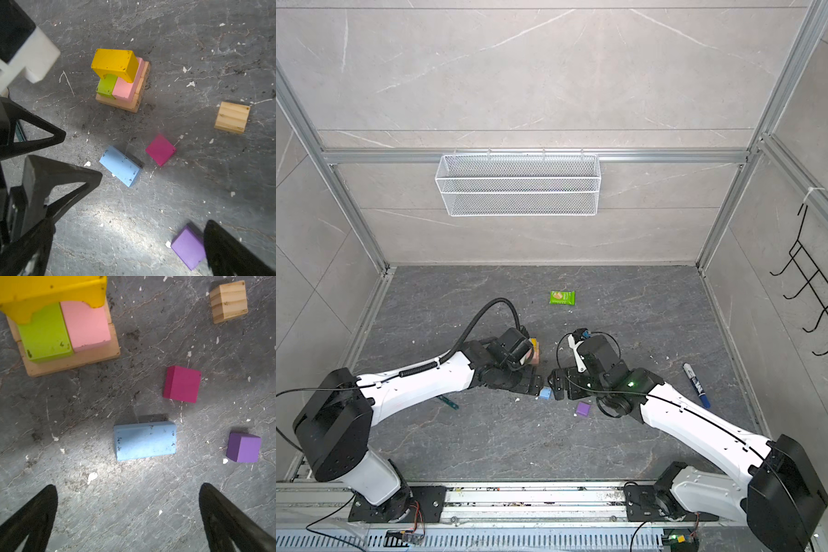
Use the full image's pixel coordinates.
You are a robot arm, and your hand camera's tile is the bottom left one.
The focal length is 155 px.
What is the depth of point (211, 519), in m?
0.08
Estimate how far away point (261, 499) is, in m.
0.21
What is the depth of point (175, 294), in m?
0.15
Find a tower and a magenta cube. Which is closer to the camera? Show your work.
Tower: pixel (61, 335), depth ≈ 10.7 cm
Magenta cube: pixel (182, 384), depth ≈ 14.9 cm
Depths: 10.7 < 14.9
Closer: tower
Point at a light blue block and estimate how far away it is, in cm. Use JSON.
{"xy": [145, 440], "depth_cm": 14.8}
